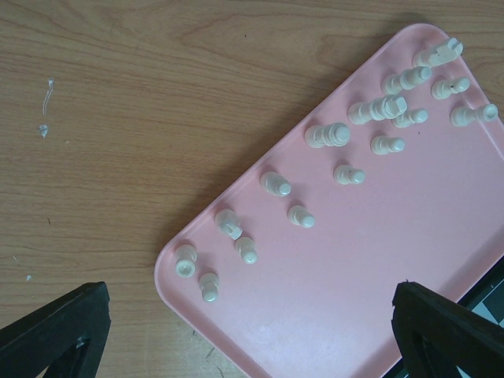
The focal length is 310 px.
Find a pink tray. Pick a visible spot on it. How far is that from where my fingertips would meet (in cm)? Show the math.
Where the fingertips would meet: pixel (251, 301), depth ≈ 9.5 cm
Pink tray: pixel (353, 290), depth ≈ 27.1 cm
Forward = object depth − fingertip depth = 27.1 − 9.5 = 17.6 cm
Right of the fingertips ≈ 9.2 cm
Down from the fingertips ≈ 5.4 cm
Distance = √(forward² + right² + down²) = √(17.6² + 9.2² + 5.4²) = 20.6 cm
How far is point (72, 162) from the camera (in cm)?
21.8
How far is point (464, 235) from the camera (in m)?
0.29
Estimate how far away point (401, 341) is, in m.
0.09
